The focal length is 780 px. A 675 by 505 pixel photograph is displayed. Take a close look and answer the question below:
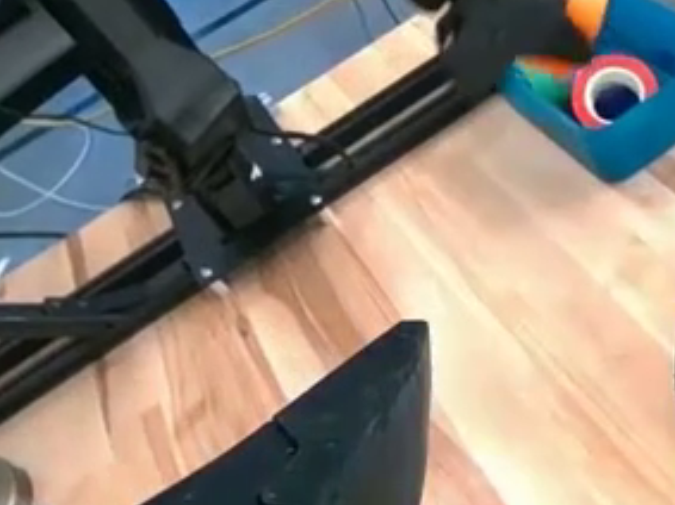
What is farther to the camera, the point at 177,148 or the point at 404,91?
the point at 404,91

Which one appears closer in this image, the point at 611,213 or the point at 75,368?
the point at 611,213

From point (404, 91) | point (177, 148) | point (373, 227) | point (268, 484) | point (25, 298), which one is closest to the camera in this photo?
point (268, 484)

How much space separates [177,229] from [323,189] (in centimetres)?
13.5

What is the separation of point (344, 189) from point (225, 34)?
242.1cm

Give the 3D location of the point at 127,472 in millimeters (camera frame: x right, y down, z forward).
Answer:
(-146, 158, 604)

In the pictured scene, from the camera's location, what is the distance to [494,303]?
54.2 cm

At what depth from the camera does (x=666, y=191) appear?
1.741ft

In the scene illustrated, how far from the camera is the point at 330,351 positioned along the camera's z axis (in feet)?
1.920

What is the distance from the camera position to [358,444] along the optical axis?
0.072 m

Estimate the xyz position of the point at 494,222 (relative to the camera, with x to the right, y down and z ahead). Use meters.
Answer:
(0.122, -0.023, 0.589)

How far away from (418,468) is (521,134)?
1.885 ft

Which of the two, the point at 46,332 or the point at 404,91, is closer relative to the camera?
the point at 46,332

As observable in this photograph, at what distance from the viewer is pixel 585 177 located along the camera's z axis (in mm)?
575

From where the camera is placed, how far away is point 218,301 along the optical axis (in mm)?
676

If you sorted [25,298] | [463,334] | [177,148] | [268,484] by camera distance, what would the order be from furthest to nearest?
1. [25,298]
2. [177,148]
3. [463,334]
4. [268,484]

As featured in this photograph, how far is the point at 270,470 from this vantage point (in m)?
0.068

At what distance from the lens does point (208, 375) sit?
0.628m

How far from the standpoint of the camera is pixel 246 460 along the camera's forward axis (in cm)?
7.1

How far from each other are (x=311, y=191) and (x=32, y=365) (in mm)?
270

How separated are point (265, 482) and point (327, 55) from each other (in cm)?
258.8

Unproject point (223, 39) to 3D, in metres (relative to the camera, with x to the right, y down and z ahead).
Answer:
(-0.405, -0.784, 2.950)

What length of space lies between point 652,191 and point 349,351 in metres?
0.251
